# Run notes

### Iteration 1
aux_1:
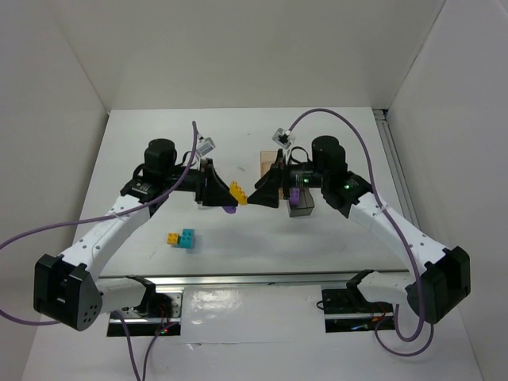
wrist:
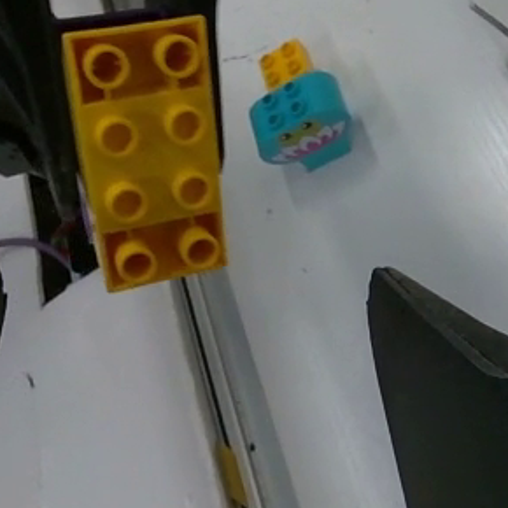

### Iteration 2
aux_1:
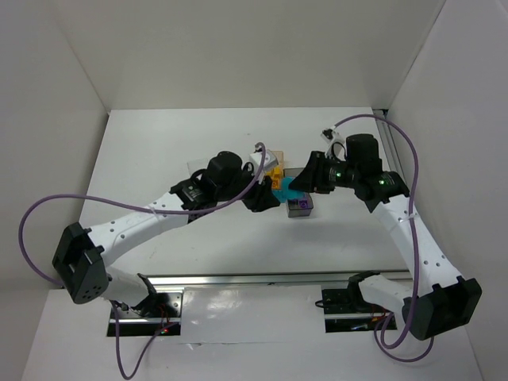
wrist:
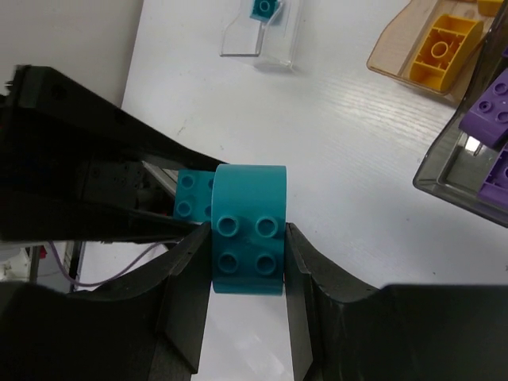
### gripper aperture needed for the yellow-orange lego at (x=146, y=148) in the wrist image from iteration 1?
approx. 32 mm

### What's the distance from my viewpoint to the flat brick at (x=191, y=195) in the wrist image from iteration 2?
approx. 187 mm

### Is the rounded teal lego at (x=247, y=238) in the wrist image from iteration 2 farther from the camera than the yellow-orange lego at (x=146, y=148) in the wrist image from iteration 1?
no

